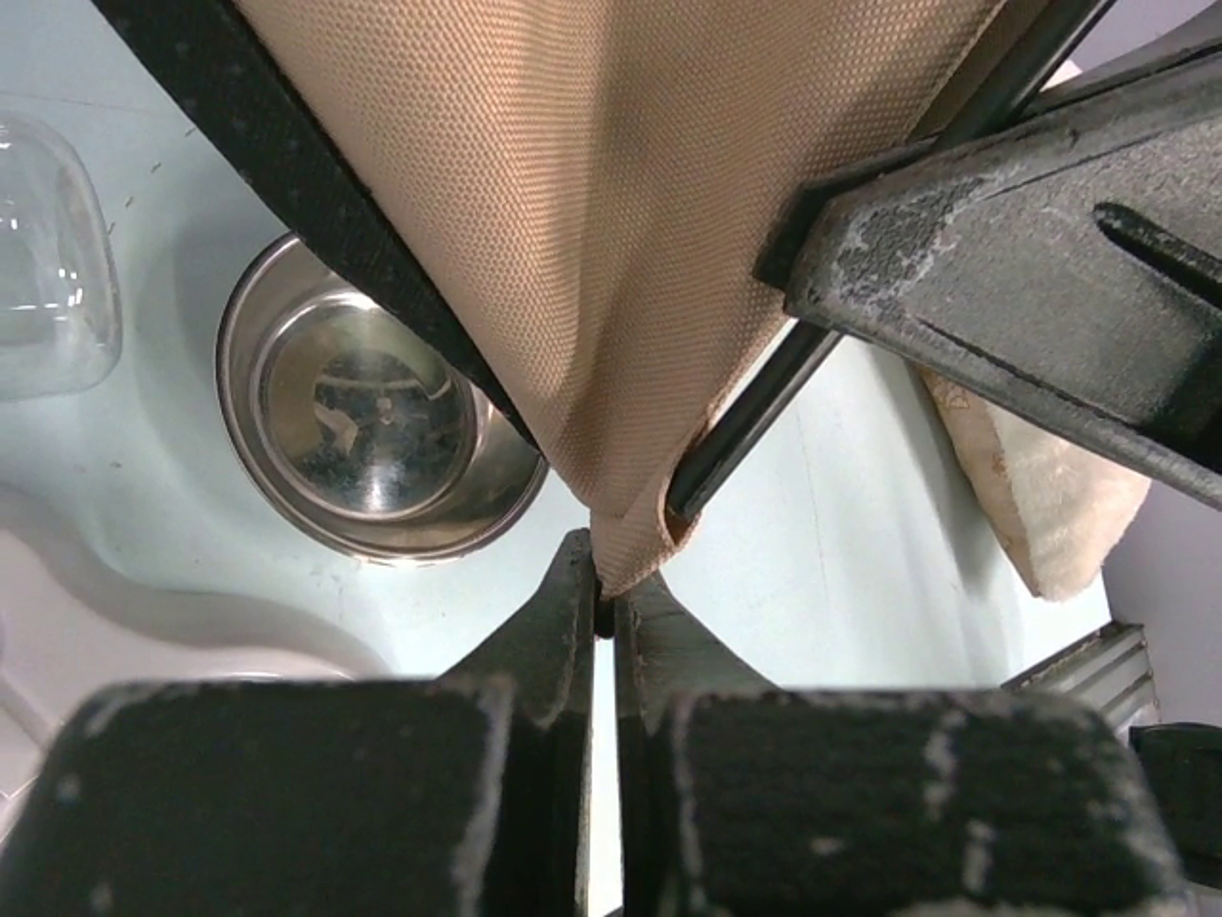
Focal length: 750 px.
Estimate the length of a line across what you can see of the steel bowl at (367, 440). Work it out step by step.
Physical size ≈ 10.6 cm
Edge pixels: (223, 318), (487, 542)
Size in the image = √((487 − 223)² + (542 − 318)²) = 346 px
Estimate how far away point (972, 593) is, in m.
0.533
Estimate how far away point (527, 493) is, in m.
0.269
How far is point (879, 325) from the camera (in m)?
0.086
